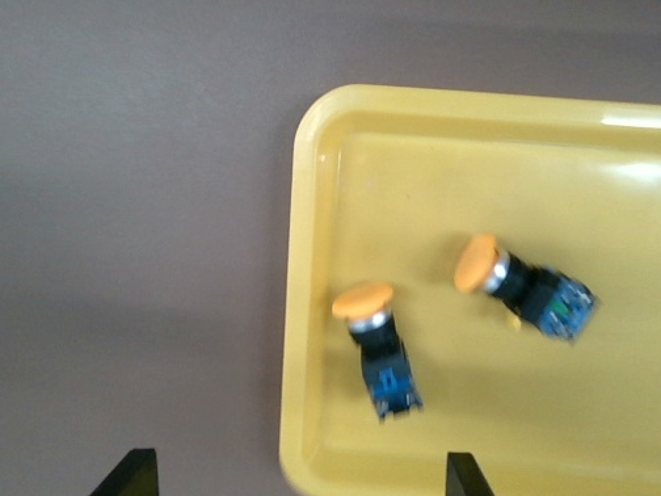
I'd like to know the vertical offset, gripper frame, from my fingers' line to the yellow button located at (367, 298).
(A) 0.031 m up
(B) 0.031 m down

(A)

Which direction and how far sideways to align the fingertips with the yellow button located at (367, 298)?
(A) 0.029 m left
(B) 0.029 m right

(B)

how far is the hand from the yellow tray located at (620, 429) at the finger tips
(A) 0.559 m
(B) 0.068 m
(C) 0.276 m
(D) 0.137 m

(C)

Estimate how much forward motion is left before the fingertips draw even with the yellow button located at (367, 298).
(A) 0.151 m
(B) 0.073 m
(C) 0.647 m
(D) 0.313 m

(A)

